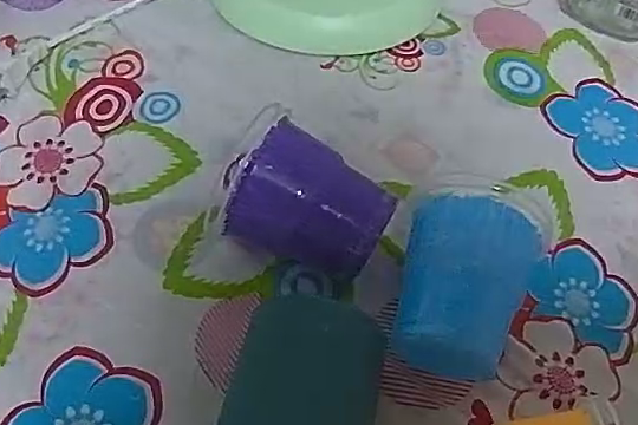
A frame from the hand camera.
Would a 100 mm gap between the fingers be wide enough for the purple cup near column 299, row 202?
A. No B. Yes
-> B
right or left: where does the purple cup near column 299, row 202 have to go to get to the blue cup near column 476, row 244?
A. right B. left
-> A
